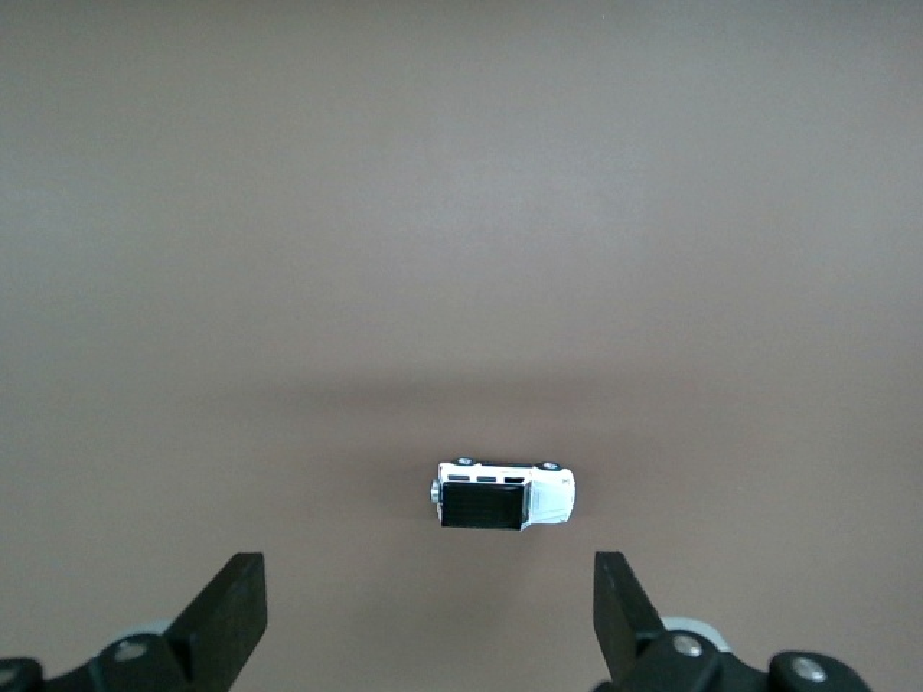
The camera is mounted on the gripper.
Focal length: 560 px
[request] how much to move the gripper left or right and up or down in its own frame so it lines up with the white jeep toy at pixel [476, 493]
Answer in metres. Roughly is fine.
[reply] It's 0.02 metres right and 0.09 metres down in the gripper's frame.
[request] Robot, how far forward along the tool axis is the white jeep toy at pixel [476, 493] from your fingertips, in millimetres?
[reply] It's 319 millimetres.
